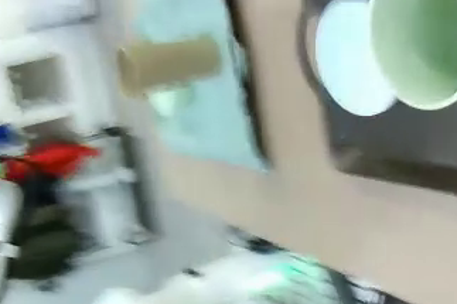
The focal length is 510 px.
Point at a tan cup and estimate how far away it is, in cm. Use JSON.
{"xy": [149, 65], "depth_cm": 73.5}
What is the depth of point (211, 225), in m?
3.167
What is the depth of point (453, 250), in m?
0.479
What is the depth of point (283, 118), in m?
0.704
